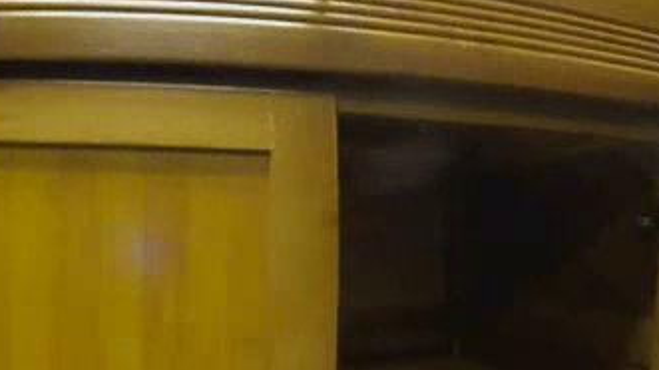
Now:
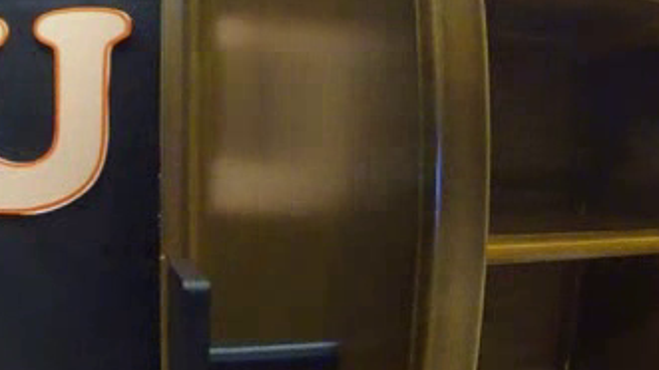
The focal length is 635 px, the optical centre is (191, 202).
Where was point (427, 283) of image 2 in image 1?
moved
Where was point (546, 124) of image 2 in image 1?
[404, 253]
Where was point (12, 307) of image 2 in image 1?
out of view
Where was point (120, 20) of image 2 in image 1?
out of view
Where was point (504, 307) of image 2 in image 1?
out of view
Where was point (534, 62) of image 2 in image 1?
[389, 179]
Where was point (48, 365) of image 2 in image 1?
out of view
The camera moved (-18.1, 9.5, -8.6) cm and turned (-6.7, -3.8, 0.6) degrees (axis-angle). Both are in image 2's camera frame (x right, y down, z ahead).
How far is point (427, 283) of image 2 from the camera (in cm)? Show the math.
Match in image 1: it moved, so can't triangulate
Estimated depth ~ 12.5 cm
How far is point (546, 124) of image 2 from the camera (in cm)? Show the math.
Match in image 1: (404, 253)
Lens distortion: too large to triangulate
Estimated depth ~ 69.6 cm
